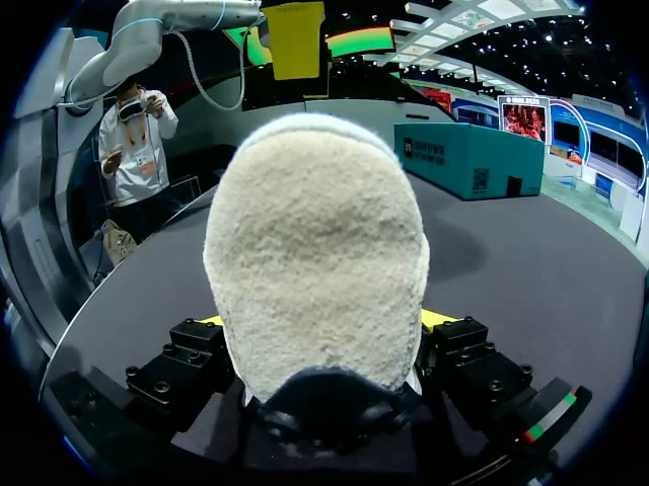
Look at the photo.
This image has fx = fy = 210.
Please report the distance between the lens and the surface at (221, 78).
6.3ft
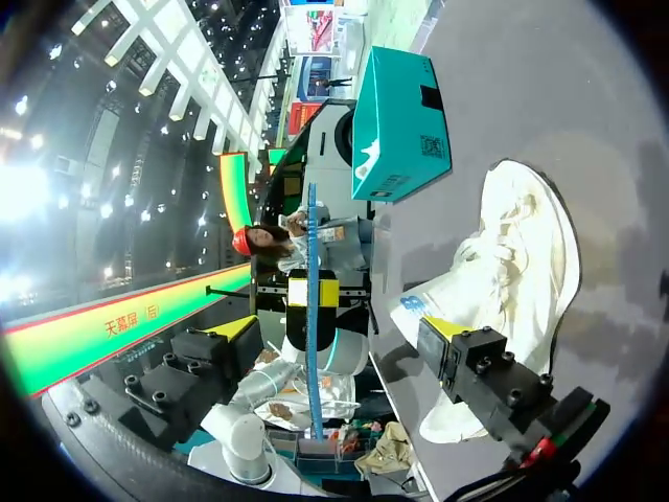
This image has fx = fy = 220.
Please report the distance between the lens and the shoe at (518, 263).
0.4ft
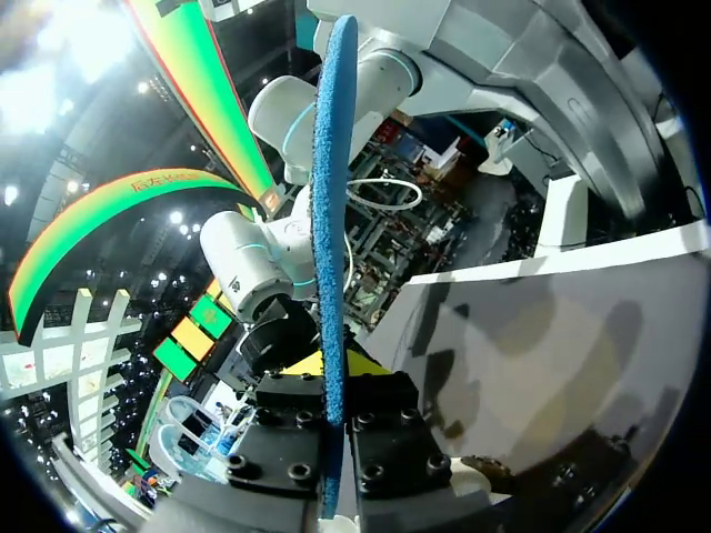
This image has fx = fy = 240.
Please report the distance between the lens and the surface at (339, 446).
0.2ft
